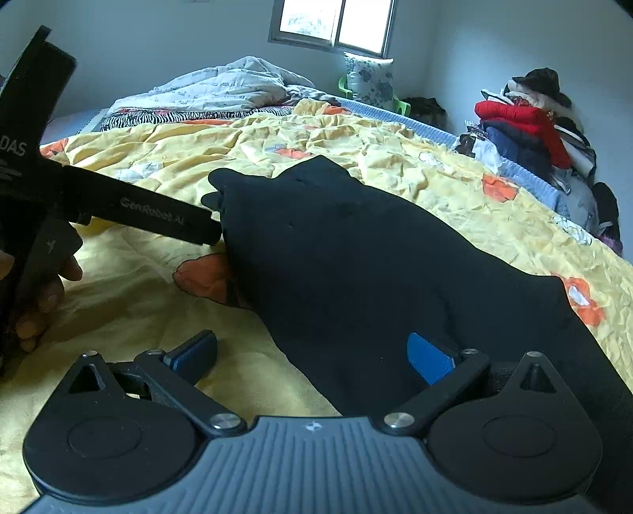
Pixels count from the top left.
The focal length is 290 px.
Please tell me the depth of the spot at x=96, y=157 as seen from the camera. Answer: approx. 31.2 centimetres
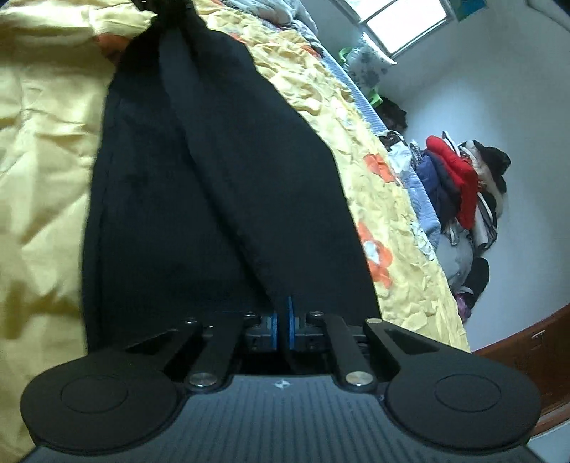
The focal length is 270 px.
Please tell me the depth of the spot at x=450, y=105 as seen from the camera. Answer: approx. 205.7 centimetres
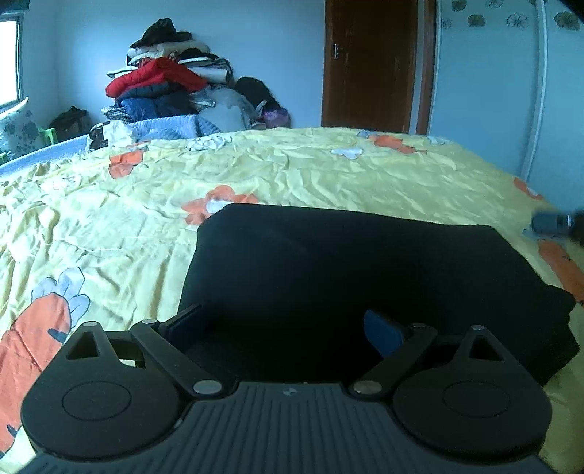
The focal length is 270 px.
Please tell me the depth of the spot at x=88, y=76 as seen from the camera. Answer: approx. 165.0 centimetres
